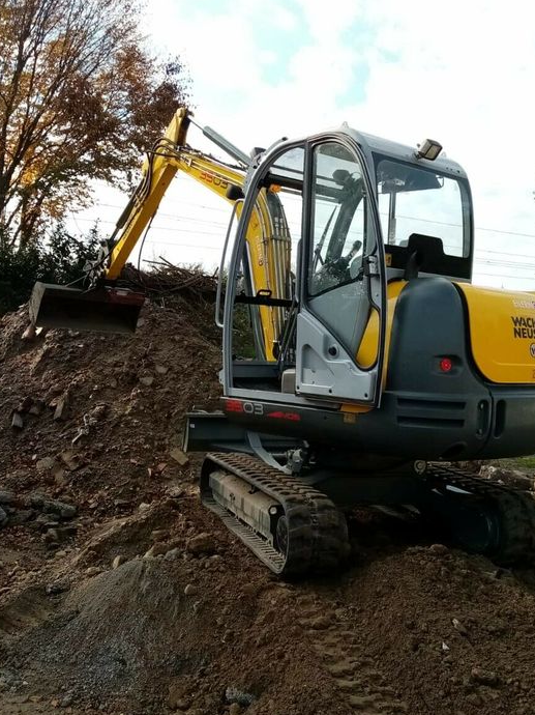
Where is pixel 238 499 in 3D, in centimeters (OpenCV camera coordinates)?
(-21, 101, 563)

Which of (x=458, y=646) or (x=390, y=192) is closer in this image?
(x=458, y=646)

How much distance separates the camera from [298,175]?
6067 millimetres

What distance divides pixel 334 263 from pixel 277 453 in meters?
1.90

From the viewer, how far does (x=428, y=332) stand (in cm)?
440

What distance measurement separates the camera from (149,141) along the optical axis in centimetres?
2004

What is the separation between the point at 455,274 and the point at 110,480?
4145 mm

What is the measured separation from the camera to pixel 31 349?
32.9 feet

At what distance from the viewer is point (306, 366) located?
5032 mm

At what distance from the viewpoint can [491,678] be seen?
11.9 ft

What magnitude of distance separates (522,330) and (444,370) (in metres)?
0.66

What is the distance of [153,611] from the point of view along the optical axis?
4337 millimetres

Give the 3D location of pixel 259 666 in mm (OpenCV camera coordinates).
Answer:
(-40, 1510, 3868)

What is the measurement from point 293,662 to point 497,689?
0.95 metres

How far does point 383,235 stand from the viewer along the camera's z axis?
4831 mm

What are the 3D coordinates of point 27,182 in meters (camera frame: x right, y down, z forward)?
(-5.85, -4.25, 19.43)

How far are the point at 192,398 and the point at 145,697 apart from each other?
5.16 m

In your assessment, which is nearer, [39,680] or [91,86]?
[39,680]

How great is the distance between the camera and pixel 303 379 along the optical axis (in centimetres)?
504

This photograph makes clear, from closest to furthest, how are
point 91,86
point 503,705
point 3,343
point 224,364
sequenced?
1. point 503,705
2. point 224,364
3. point 3,343
4. point 91,86

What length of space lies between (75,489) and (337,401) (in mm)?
3875

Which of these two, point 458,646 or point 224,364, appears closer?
point 458,646

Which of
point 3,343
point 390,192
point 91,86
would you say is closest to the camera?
point 390,192
